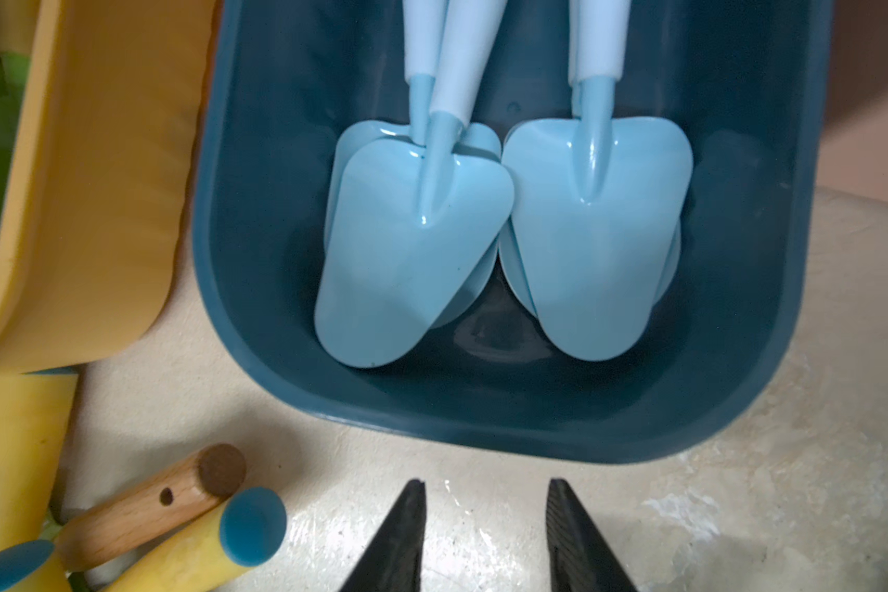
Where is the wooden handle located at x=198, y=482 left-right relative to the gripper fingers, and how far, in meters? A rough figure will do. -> left by 0.11
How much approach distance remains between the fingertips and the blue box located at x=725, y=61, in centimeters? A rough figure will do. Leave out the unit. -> 9
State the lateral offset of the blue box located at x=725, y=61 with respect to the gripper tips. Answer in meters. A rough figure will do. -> right by 0.08
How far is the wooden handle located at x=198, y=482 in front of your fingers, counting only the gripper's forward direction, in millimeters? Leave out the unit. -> 26
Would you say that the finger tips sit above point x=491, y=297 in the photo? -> no
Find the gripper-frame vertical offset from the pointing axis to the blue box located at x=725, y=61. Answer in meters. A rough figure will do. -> up by 0.11
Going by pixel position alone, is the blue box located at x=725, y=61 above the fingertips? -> yes
